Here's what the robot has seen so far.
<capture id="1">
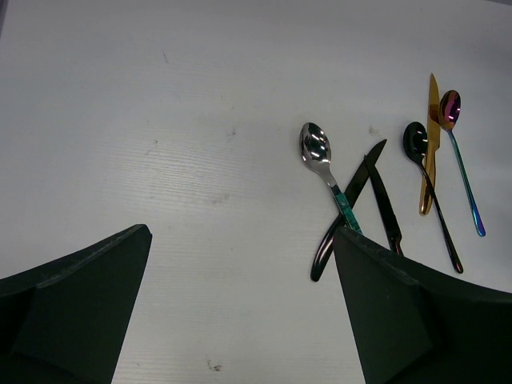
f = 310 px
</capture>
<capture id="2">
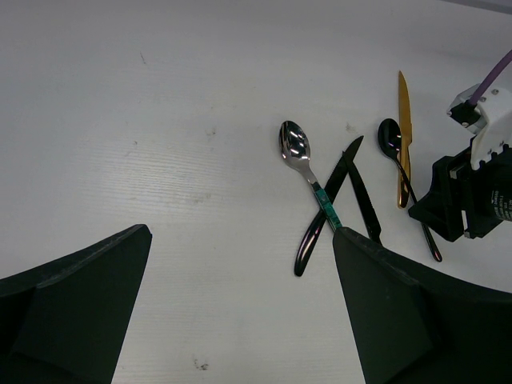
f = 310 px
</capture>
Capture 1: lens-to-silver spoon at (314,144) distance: 384 mm
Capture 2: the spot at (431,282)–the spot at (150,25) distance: 451 mm
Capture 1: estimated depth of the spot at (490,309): 52 mm
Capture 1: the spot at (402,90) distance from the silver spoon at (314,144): 178 mm
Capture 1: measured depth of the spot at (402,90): 447 mm
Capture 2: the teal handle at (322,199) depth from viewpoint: 393 mm
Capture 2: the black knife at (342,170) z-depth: 419 mm
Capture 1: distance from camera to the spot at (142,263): 141 mm
